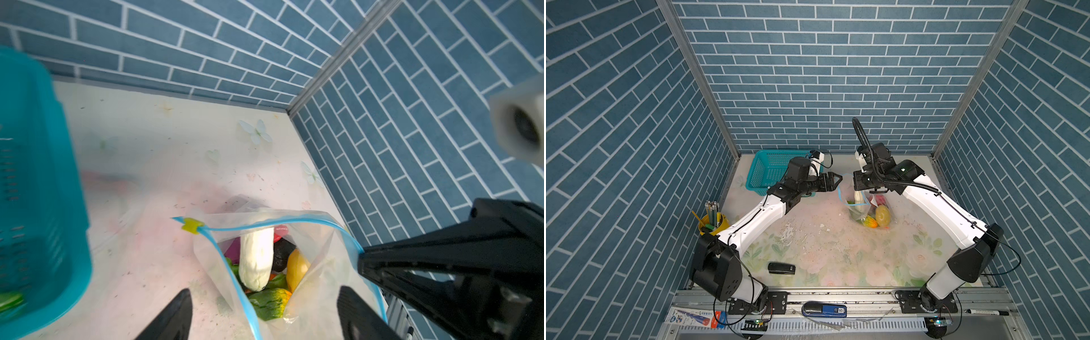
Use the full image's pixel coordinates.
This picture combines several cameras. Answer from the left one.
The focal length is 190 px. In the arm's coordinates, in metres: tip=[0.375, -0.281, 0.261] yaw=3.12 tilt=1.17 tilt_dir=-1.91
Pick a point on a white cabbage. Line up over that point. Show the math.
White cabbage: at (255, 259)
Spot straight below the gripper: (152, 317)
Error right in the picture ~ 0.101 m
Error up in the picture ~ 0.065 m
Picture right, in the arm's axes = (cos(yaw), sin(yaw)) = (cos(3.12), sin(3.12)) = (-1.000, 0.022)
Picture up, in the arm's axes = (-sin(yaw), cos(yaw)) = (-0.022, -1.000)
Move = error right * picture right + error up * picture up = 0.101 * (-1.000, 0.022) + 0.065 * (-0.022, -1.000) = (-0.102, -0.063) m
Target = tip + move = (0.375, -0.281) + (-0.102, -0.063) = (0.273, -0.344) m
Distance to move = sqrt((-0.102)**2 + (-0.063)**2) = 0.120 m
Lined up to begin with (within 0.02 m)? 0.120 >= 0.02, so no
